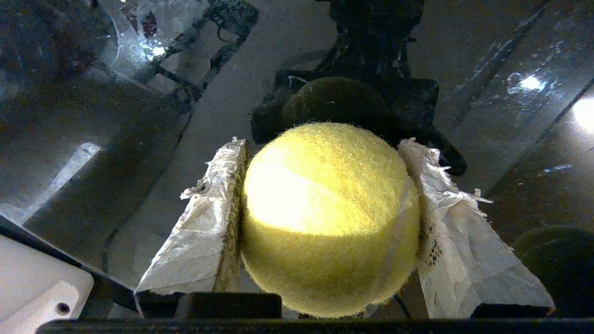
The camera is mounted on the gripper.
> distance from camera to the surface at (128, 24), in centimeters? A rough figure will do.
12 centimeters.
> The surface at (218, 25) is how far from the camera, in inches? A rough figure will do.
5 inches.
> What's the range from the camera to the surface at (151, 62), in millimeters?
128 millimeters.
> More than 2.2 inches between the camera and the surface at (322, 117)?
Yes.
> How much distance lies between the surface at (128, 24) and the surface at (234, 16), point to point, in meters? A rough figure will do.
0.04 meters.
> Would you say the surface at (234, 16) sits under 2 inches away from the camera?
No.
